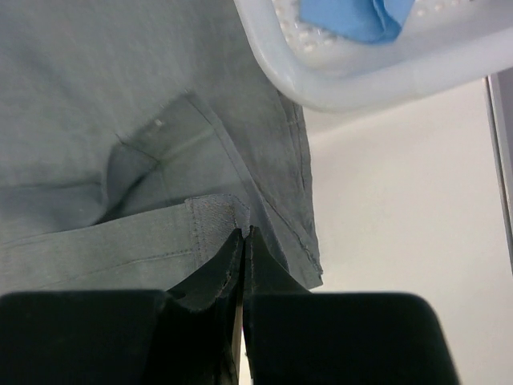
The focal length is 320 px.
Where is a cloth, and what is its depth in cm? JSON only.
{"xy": [371, 22], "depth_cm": 21.2}
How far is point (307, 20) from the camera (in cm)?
21.2
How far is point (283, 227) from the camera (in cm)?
23.5
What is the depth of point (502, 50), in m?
0.15
